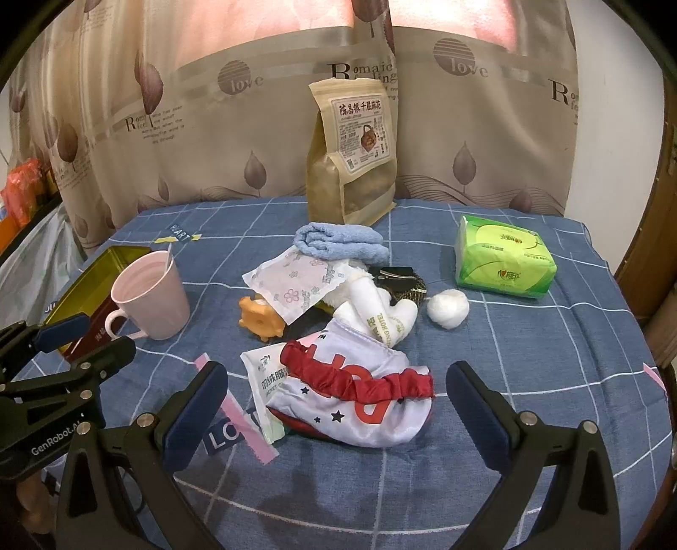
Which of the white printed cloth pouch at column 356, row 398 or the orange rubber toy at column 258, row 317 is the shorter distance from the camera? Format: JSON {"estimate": "white printed cloth pouch"}
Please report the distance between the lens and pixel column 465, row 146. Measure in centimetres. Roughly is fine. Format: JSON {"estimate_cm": 41}
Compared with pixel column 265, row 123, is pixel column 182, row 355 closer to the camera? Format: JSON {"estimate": true}
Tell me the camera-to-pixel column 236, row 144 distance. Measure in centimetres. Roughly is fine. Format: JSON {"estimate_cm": 47}
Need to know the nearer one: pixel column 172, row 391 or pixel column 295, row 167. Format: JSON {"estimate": "pixel column 172, row 391"}
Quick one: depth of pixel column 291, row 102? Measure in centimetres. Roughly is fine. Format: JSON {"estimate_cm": 40}
